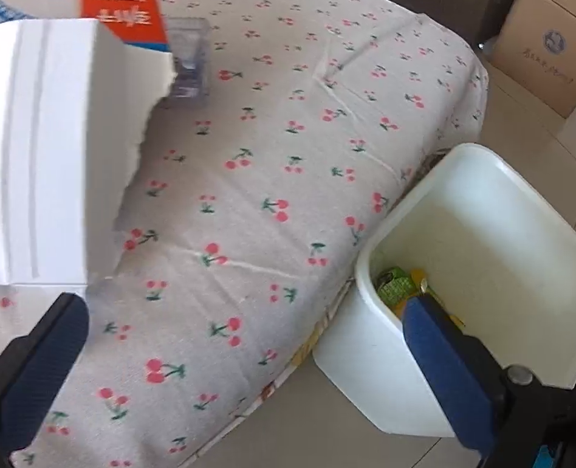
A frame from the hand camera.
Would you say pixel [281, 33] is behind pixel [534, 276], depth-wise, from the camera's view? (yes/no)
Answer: no
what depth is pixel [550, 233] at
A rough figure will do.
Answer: 315 mm.
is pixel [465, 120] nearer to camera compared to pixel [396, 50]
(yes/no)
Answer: no
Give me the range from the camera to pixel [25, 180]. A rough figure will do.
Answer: Estimated at 130 mm.
